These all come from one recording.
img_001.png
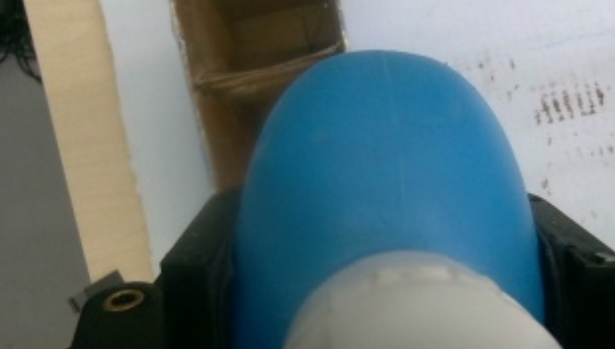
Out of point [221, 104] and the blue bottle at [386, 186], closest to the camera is the blue bottle at [386, 186].
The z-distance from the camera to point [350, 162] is 7.9cm.
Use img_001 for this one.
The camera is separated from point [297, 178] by 8.1cm.
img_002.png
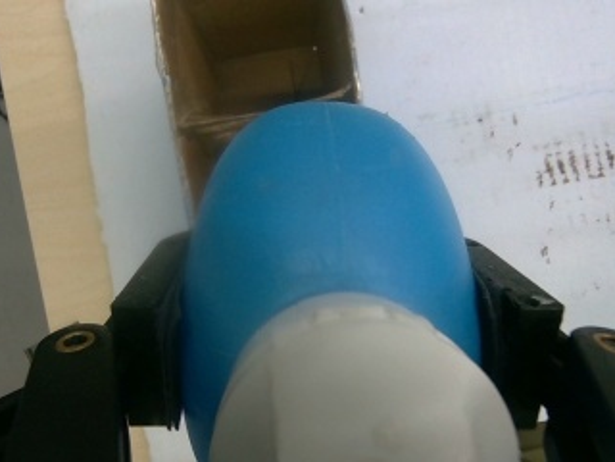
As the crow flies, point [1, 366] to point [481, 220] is 127.6cm.
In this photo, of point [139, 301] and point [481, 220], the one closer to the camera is point [139, 301].
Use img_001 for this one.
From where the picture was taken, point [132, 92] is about 46.9cm away.
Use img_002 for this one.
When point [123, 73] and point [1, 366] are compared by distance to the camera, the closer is point [123, 73].
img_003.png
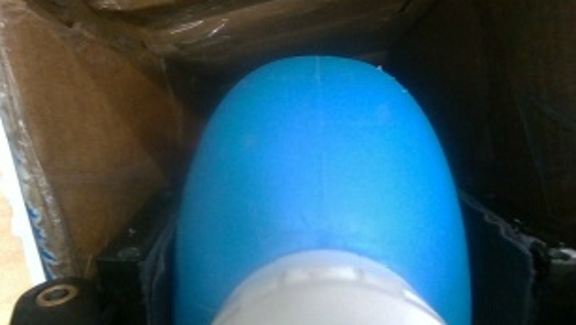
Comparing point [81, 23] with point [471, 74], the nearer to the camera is point [81, 23].
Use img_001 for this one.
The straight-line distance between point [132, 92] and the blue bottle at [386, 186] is 44.9cm.
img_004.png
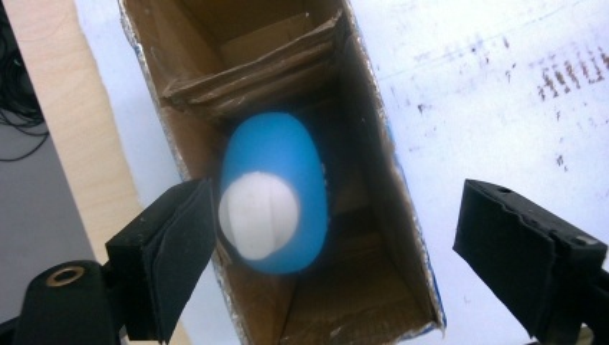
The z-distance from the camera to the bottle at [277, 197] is 12.2cm.
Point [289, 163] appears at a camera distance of 14.2cm.
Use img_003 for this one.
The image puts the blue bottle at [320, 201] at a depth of 7.1cm.
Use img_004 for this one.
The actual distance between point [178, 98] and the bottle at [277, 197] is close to 9.0cm.
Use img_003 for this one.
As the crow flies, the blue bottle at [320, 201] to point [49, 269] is 4.4cm.
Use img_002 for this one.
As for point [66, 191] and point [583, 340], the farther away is point [66, 191].
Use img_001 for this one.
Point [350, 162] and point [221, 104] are 27.0cm apart.
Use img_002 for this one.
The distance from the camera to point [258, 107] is 38.9cm.
